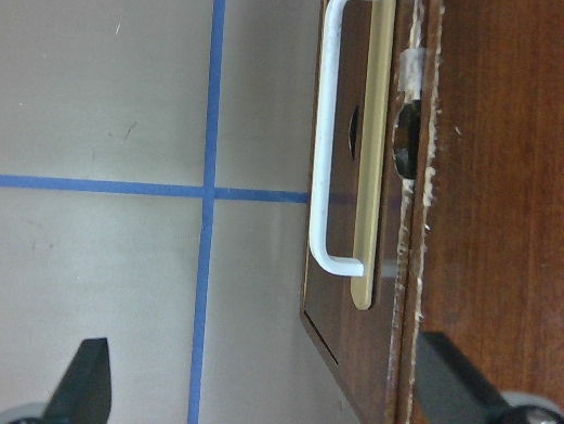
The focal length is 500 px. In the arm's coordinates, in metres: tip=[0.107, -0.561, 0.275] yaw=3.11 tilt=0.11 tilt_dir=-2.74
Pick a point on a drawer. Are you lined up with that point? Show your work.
Drawer: pixel (330, 321)
Where the gripper would land: (203, 210)
Offset right in the image ~ 0.084 m
Offset up in the image ~ -0.069 m
Image right, in the arm's axes = (cos(yaw), sin(yaw)) = (cos(3.11), sin(3.11)) = (-1.000, 0.032)
Image up, in the arm's axes = (-sin(yaw), cos(yaw)) = (-0.032, -1.000)
Move = offset right * image right + offset up * image up = 0.084 * (-1.000, 0.032) + (-0.069) * (-0.032, -1.000) = (-0.082, 0.072) m
New position = tip + move = (0.107, -0.561) + (-0.082, 0.072) = (0.025, -0.489) m
Length of the move = sqrt((-0.082)**2 + 0.072**2) = 0.109 m
Lined up (within 0.02 m)? 0.109 >= 0.02, so no
